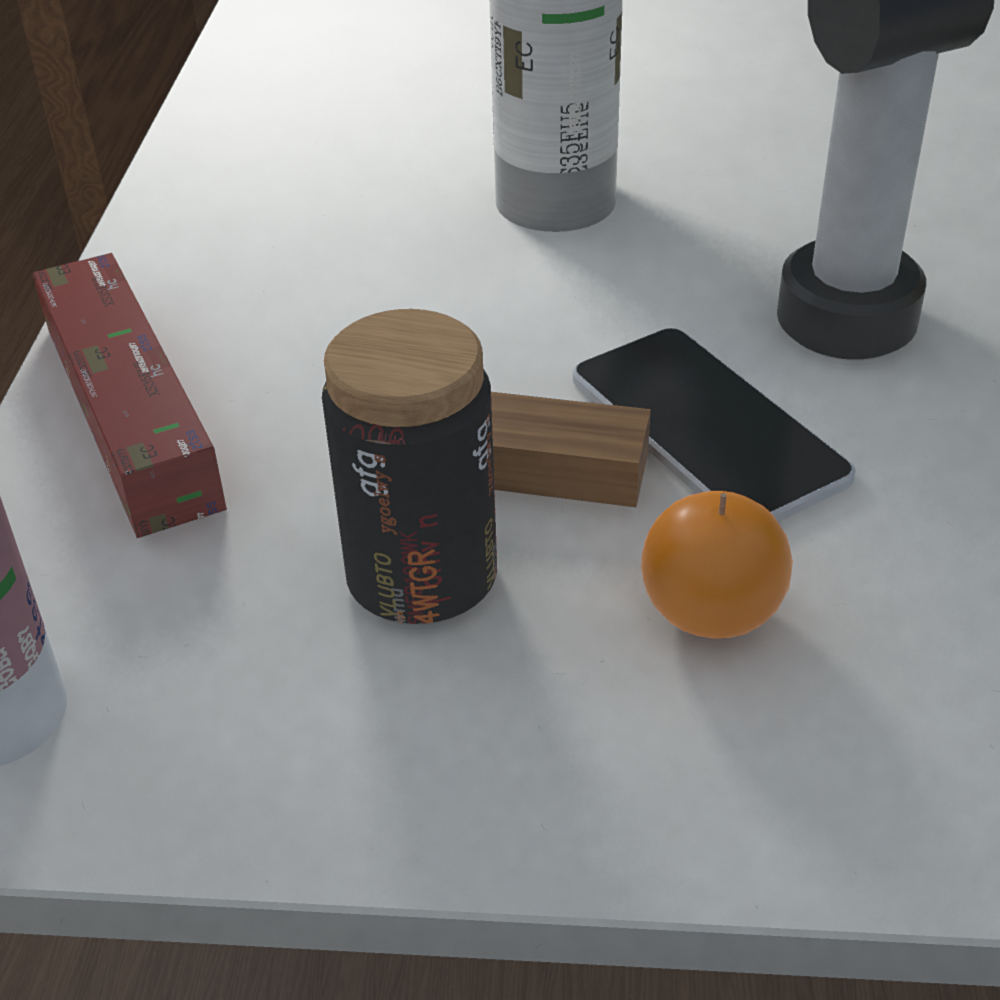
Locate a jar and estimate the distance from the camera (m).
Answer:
(412, 464), 0.567 m

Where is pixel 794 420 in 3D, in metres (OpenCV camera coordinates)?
(0.148, -0.040, 0.722)

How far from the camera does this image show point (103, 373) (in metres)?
0.71

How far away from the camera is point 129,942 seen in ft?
4.48

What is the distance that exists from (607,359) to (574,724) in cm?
24.3

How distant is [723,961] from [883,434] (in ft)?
0.99

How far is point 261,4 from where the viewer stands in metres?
1.15

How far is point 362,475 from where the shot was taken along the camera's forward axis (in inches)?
22.70

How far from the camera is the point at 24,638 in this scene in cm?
55.9

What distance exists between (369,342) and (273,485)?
0.15 m

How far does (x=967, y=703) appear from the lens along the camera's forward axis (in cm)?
59.4

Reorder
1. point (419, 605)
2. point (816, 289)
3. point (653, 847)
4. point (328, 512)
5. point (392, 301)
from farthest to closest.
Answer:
point (392, 301)
point (816, 289)
point (328, 512)
point (419, 605)
point (653, 847)

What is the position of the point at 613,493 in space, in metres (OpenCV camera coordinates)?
(0.054, -0.003, 0.686)

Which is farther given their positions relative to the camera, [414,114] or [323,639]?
[414,114]

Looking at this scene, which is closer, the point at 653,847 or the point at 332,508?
the point at 653,847

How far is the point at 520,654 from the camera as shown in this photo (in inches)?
24.42

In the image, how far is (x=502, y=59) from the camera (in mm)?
822

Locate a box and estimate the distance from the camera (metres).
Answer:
(130, 396), 0.698 metres

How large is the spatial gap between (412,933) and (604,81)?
0.50 meters
